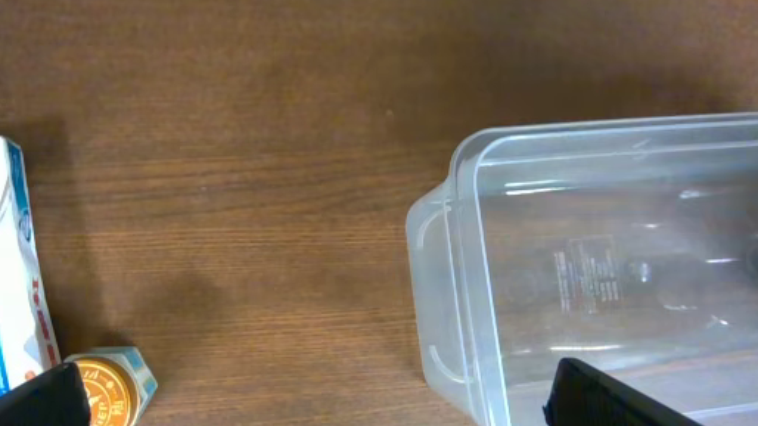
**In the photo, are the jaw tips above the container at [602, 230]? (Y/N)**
N

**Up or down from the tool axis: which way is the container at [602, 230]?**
down

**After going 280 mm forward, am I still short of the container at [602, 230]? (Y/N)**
N

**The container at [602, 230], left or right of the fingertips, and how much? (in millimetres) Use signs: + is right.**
174

